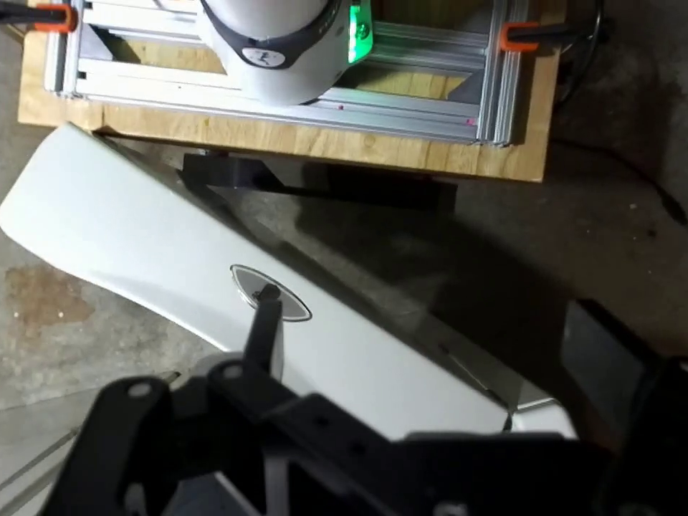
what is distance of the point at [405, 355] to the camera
about 557 millimetres
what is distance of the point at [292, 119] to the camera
about 591 millimetres
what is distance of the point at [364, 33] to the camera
about 536 millimetres
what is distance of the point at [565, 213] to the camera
about 1418 millimetres
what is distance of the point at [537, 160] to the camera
about 614 millimetres
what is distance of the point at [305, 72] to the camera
about 496 millimetres
